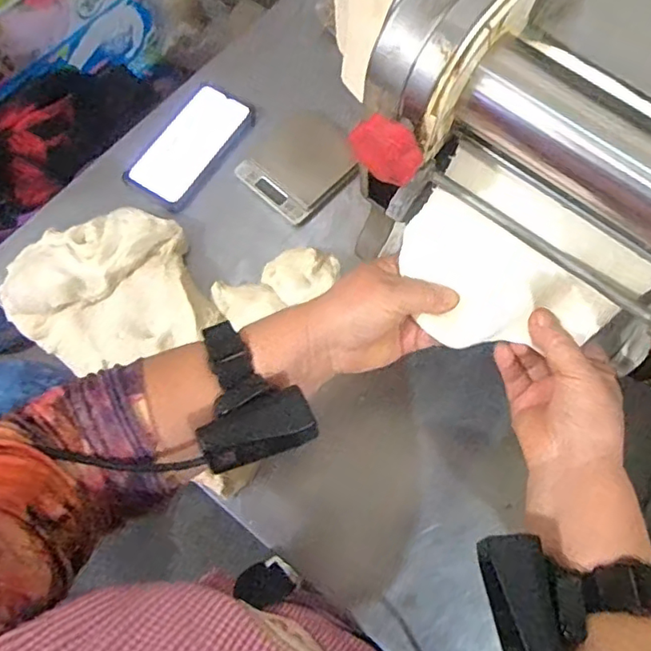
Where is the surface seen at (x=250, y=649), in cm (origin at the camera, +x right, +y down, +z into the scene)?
(-3.7, 16.0, 29.6)

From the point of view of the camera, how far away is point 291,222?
25.76 inches

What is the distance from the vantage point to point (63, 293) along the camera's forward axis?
1.879 feet

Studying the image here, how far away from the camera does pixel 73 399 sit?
365 mm

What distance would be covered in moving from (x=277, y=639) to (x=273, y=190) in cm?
48.1

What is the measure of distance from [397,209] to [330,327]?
0.137m

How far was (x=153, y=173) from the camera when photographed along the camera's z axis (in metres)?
0.666

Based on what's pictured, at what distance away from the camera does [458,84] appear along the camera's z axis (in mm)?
314

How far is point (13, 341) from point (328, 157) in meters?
1.039

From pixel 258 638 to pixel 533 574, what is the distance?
5.94 inches

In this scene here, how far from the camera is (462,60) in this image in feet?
0.979

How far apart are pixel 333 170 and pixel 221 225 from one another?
0.145m

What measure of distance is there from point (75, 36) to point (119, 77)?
0.384ft

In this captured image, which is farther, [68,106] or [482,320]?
[68,106]

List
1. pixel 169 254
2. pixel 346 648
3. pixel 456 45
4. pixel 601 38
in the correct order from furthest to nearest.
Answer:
pixel 169 254 > pixel 346 648 > pixel 601 38 > pixel 456 45

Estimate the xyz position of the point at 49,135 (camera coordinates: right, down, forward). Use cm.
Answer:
(-39.6, -27.4, 82.0)

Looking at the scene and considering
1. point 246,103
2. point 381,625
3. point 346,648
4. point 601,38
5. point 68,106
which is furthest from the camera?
point 68,106

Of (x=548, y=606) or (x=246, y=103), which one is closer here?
(x=548, y=606)

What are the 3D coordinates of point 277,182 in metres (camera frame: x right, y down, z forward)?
(-0.056, -0.169, 0.665)

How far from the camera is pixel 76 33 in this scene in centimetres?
88.4

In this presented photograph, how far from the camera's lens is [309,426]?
0.360 m

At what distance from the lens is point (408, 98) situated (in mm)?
323

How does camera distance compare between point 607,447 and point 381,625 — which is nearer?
point 607,447
